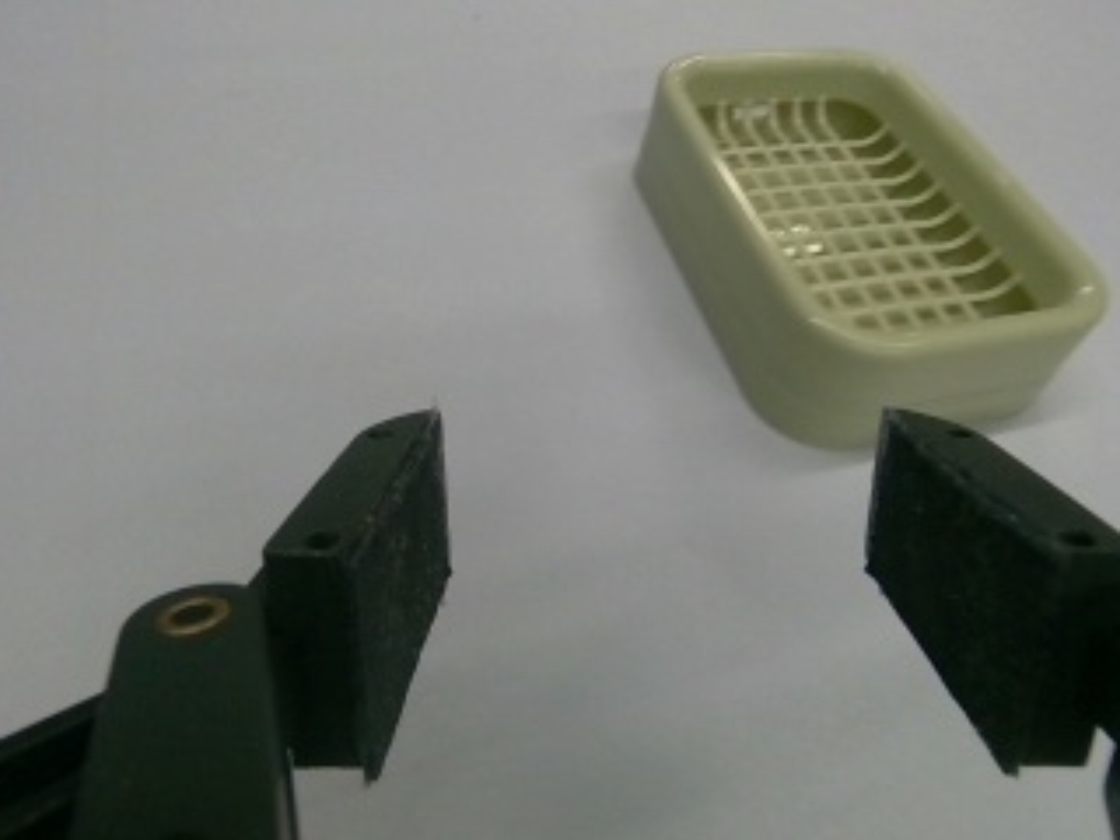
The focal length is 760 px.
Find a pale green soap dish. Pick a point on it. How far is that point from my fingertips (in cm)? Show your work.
Where the fingertips would meet: pixel (646, 470), depth ≈ 11.4 cm
Pale green soap dish: pixel (897, 288), depth ≈ 19.8 cm
Forward = object depth − fingertip depth = 19.8 − 11.4 = 8.4 cm
Right of the fingertips ≈ 7.3 cm
Down from the fingertips ≈ -4.2 cm
Total distance = √(forward² + right² + down²) = √(8.4² + 7.3² + (-4.2)²) = 11.9 cm
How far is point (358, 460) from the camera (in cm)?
8.7
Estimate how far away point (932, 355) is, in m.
0.165
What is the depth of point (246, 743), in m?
0.052
